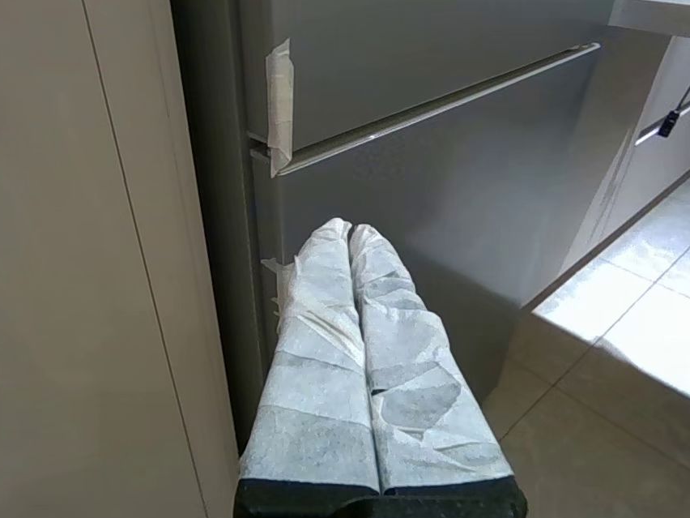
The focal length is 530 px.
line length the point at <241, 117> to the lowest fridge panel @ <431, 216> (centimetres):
30.6
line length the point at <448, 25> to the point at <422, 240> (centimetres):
25.1
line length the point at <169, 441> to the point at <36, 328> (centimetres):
25.8
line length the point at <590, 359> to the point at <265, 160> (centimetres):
121.9
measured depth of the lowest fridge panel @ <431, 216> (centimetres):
67.0
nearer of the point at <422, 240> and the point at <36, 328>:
point at <36, 328>
